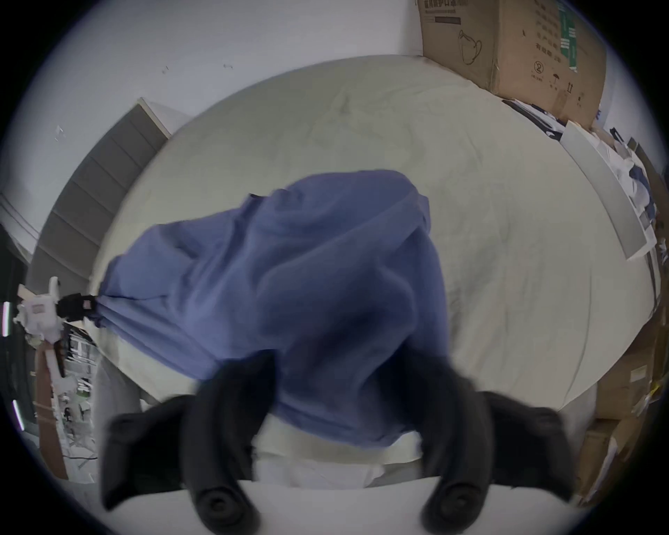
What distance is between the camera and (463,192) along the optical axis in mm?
159

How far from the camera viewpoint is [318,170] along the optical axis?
0.203m

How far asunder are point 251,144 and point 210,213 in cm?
15.2

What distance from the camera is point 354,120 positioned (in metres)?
0.238

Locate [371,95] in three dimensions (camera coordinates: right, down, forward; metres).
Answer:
(0.069, -0.322, 0.274)

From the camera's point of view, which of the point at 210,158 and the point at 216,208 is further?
the point at 210,158

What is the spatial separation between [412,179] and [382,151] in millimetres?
56

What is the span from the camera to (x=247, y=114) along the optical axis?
0.370 meters

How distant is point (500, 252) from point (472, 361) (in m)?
0.093

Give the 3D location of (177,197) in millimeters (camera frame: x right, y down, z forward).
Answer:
(-296, -132, 281)

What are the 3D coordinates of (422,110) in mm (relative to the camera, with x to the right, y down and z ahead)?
(140, -249, 228)

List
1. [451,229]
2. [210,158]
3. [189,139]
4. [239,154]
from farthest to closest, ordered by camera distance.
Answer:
[189,139]
[210,158]
[239,154]
[451,229]

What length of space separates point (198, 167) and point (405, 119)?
389mm

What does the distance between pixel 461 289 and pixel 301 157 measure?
0.225 meters

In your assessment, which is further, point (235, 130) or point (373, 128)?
point (235, 130)

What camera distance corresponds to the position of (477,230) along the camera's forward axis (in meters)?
0.141

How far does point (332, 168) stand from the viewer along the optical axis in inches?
7.88

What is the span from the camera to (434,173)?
0.569ft

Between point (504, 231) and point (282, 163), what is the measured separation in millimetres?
257

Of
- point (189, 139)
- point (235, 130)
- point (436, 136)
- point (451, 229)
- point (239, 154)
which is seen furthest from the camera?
point (189, 139)

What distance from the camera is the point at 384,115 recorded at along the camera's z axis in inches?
9.15

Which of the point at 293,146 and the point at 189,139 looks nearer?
the point at 293,146

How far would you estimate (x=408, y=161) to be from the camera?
18.5 centimetres
